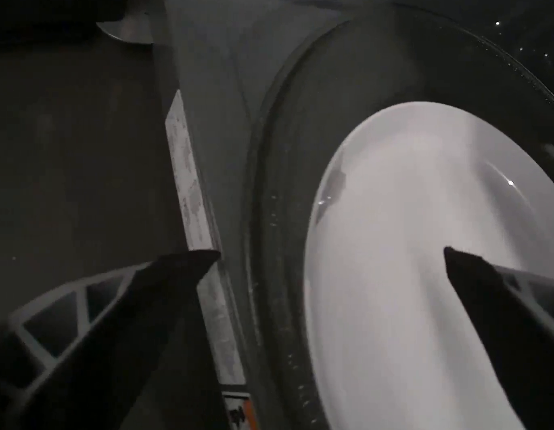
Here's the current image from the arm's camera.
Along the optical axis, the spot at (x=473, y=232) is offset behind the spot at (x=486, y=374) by 2.6 cm.
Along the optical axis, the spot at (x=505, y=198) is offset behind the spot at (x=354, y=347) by 5.6 cm.
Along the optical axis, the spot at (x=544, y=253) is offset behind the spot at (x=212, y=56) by 2.9 cm.
